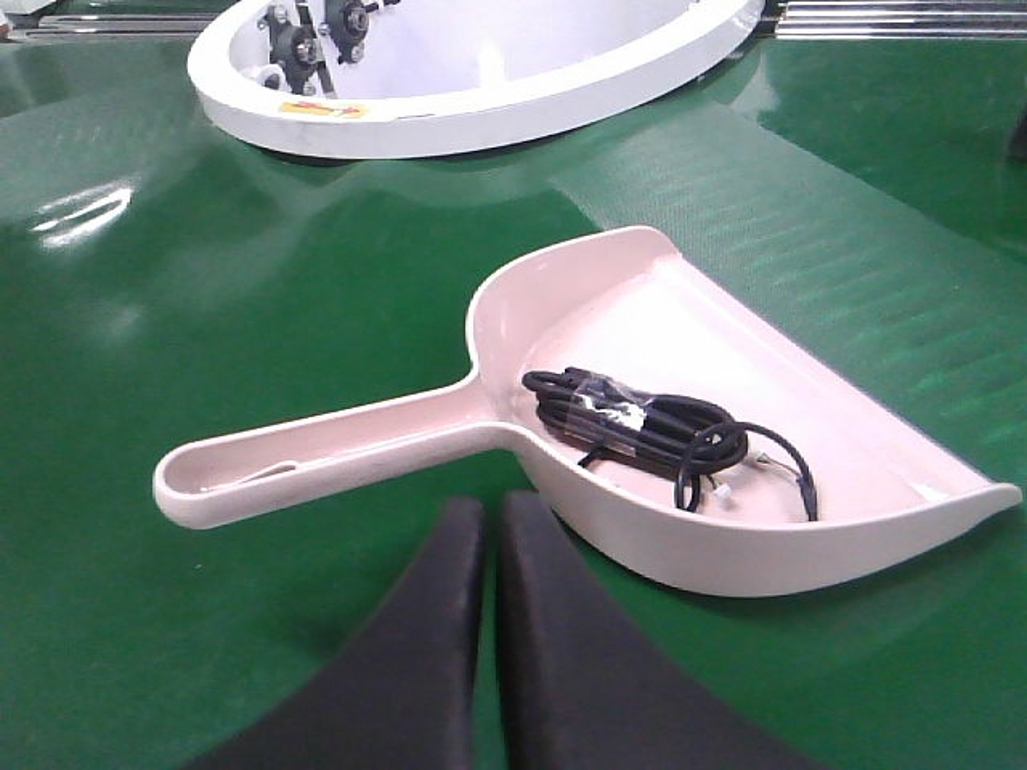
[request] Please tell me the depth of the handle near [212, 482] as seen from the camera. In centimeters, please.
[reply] 27.4 cm.
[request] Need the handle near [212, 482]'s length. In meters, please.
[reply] 0.125 m.
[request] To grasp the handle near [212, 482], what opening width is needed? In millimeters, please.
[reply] 29 mm.
